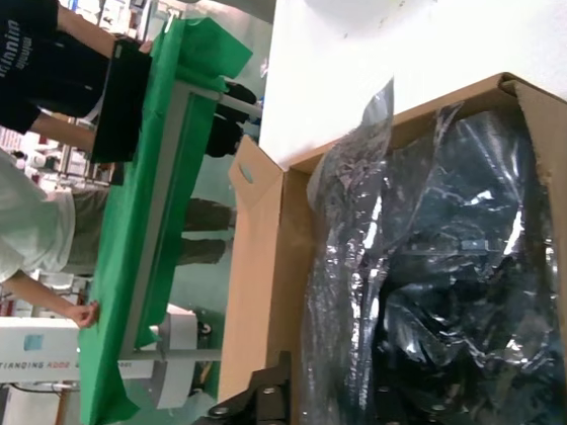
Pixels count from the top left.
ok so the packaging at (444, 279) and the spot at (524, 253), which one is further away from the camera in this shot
the packaging at (444, 279)
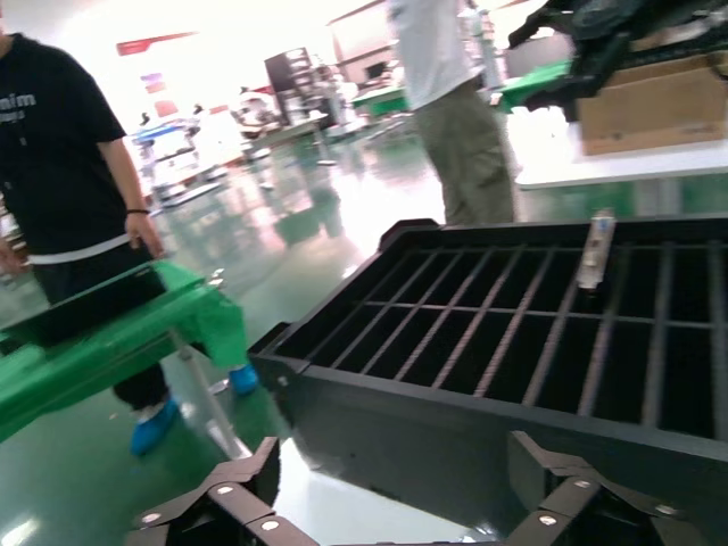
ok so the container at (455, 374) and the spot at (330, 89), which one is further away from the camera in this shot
the spot at (330, 89)
